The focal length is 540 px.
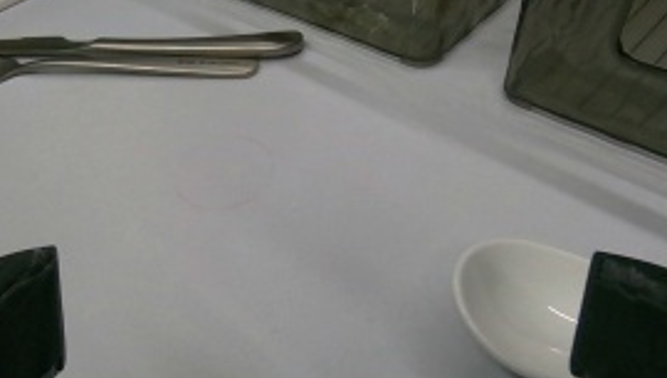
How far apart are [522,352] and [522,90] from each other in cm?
10.7

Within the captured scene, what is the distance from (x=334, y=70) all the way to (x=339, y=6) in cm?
3.0

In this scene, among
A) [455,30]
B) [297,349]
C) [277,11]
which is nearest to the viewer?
[297,349]

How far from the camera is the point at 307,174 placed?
201mm

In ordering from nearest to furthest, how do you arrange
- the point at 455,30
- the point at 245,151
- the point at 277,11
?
1. the point at 245,151
2. the point at 455,30
3. the point at 277,11

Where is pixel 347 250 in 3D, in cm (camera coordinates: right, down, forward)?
(0.4, 2.0, 17.7)

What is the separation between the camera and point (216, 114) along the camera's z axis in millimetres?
228

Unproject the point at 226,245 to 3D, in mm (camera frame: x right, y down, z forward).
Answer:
(-37, 19, 180)

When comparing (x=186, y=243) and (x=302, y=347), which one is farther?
(x=186, y=243)

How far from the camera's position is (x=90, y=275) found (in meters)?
0.17

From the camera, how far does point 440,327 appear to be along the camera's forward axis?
157mm

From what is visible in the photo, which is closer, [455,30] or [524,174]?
[524,174]

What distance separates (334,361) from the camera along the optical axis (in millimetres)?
150

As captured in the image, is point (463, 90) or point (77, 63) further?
point (77, 63)

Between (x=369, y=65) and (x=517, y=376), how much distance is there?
146 millimetres

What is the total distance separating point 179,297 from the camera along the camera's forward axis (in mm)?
167

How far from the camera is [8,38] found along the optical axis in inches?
11.33

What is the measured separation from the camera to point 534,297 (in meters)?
0.16

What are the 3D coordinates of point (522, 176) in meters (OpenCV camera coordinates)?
(0.064, -0.004, 0.194)

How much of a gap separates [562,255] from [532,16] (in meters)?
0.09

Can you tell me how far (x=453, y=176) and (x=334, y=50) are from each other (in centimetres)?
9.2

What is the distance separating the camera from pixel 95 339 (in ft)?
0.52

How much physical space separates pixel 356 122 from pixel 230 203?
0.06m
